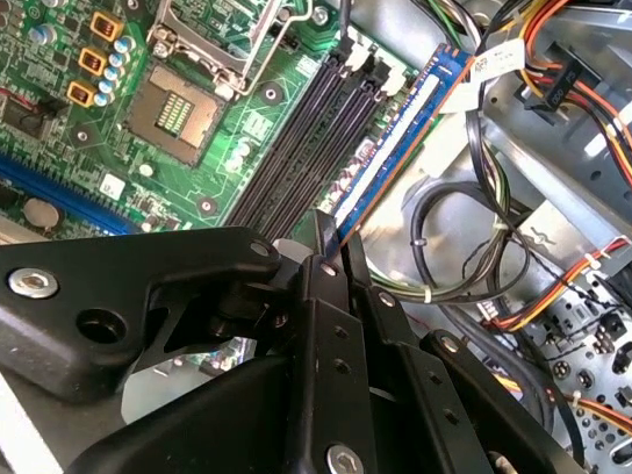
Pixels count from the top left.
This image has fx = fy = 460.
Question: Pixel 317,52 closer than pixel 261,347?
(A) Yes
(B) No
Answer: (B) No

Question: Checking: how far is pixel 261,347 from pixel 442,407?
(A) 0.025 meters
(B) 0.079 meters
(C) 0.045 meters
Answer: (C) 0.045 meters

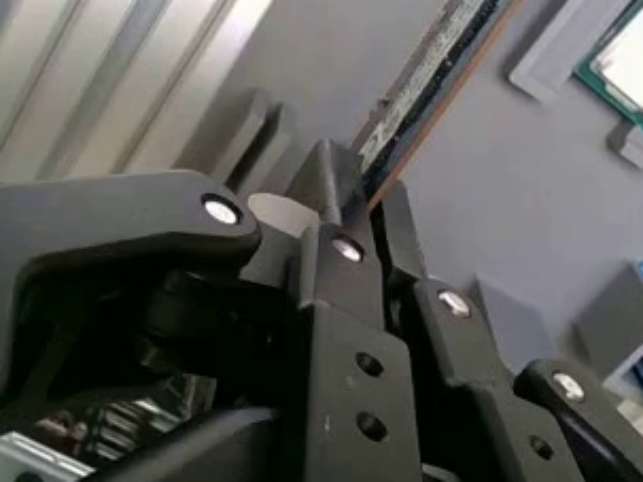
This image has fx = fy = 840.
Question: Pixel 132,474 closer than pixel 329,5?
(A) Yes
(B) No
Answer: (A) Yes

Question: Checking: how far is pixel 132,474 from pixel 554,136?
(A) 0.242 meters
(B) 0.362 meters
Answer: (A) 0.242 meters

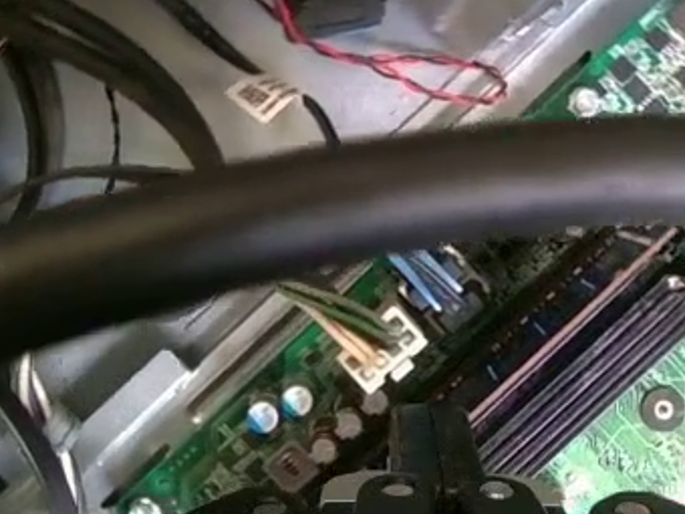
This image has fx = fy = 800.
Question: Checking: how far is pixel 526,97 from pixel 575,502?
(A) 0.108 meters
(B) 0.174 meters
(C) 0.278 meters
Answer: (A) 0.108 meters

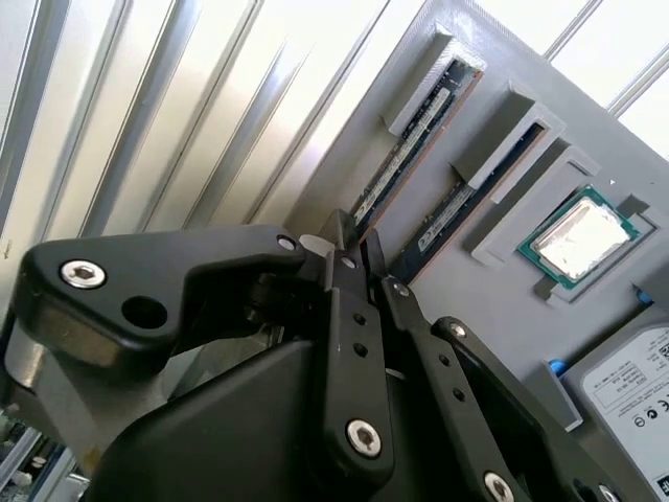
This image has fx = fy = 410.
Question: Checking: how far is pixel 566,390 from pixel 373,136?
(A) 0.079 meters
(B) 0.162 meters
(C) 0.113 meters
Answer: (B) 0.162 meters

